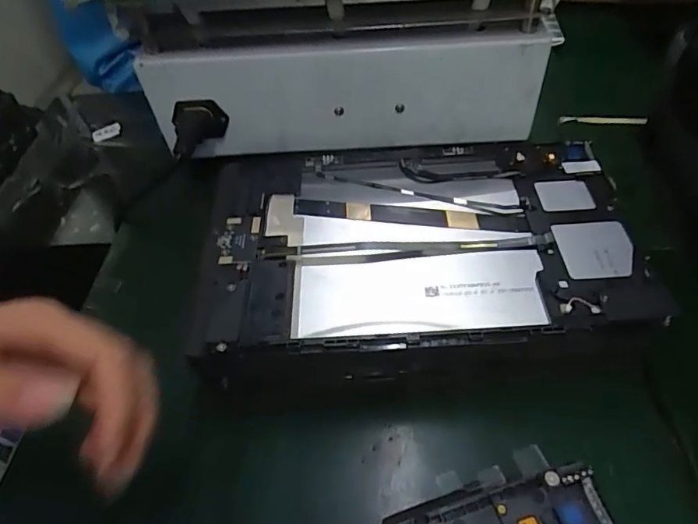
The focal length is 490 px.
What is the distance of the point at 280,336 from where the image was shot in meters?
0.245

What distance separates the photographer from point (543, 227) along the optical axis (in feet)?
0.924

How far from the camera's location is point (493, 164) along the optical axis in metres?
0.318

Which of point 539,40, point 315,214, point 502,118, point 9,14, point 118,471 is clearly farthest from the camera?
point 9,14

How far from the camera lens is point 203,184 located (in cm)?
42.7

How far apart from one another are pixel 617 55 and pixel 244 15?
55.6 centimetres

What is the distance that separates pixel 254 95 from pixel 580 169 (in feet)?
0.790

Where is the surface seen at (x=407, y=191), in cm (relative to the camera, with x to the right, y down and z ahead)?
(3.7, -4.5, 31.1)

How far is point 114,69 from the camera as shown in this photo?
85.8 centimetres

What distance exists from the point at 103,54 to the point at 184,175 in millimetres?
569

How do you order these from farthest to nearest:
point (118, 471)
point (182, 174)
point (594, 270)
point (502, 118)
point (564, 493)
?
point (182, 174) → point (502, 118) → point (594, 270) → point (118, 471) → point (564, 493)

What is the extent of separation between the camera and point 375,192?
0.313 m

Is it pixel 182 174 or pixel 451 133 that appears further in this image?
pixel 182 174

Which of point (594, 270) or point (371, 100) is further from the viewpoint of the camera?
point (371, 100)

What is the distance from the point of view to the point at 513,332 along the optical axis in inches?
9.40

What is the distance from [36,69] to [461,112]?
5.381ft

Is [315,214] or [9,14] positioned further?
[9,14]

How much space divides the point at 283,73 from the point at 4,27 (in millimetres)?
1546

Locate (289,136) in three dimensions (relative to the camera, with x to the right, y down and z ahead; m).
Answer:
(-0.049, -0.103, 0.402)

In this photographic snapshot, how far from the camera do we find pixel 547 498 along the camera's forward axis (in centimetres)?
16.6

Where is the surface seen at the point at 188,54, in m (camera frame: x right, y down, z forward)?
(-0.116, -0.150, 0.357)

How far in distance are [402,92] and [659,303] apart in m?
0.229

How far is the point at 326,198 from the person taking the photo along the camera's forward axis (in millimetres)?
311
